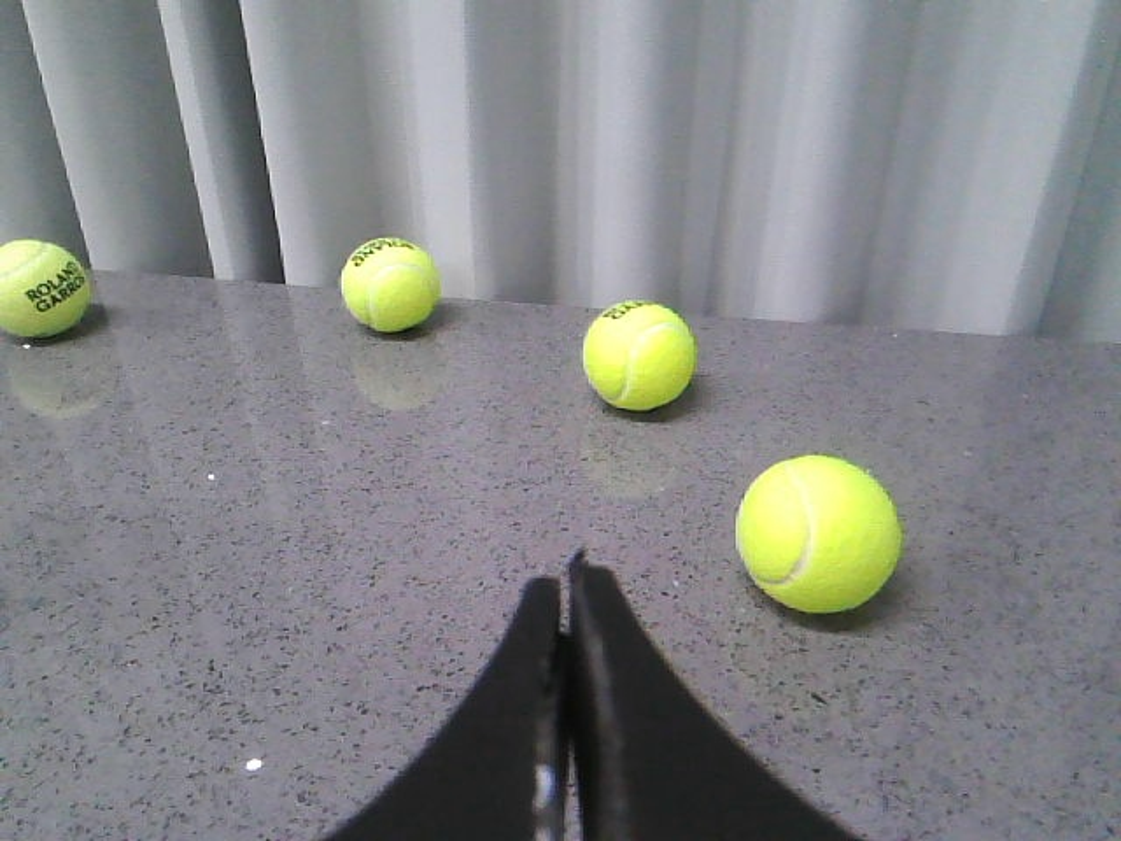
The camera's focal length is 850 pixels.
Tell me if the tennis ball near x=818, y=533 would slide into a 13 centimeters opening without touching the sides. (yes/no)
yes
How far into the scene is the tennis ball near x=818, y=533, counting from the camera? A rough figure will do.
0.34 meters
